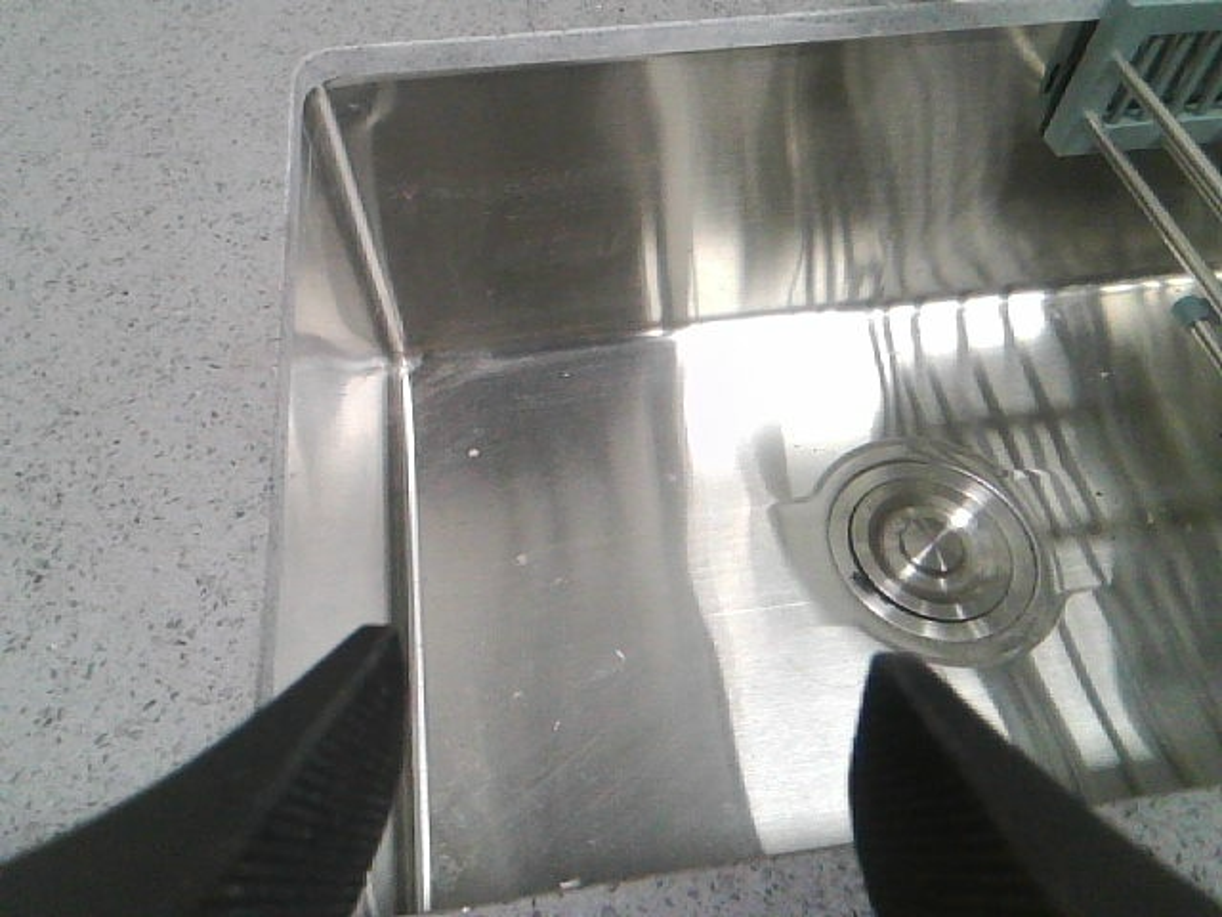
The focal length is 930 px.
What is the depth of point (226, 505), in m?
0.271
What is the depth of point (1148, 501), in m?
0.523
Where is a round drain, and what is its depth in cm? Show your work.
Position in the image: (936, 545)
Endpoints: (886, 443), (986, 662)
Size in pixels = sqrt((986 - 886)^2 + (662 - 443)^2) = 241 px
True size: about 12.9 cm
Depth = focal length * true size / size in pixels = 930 * 12.9 / 241 = 49.8 cm
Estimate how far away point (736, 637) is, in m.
0.469
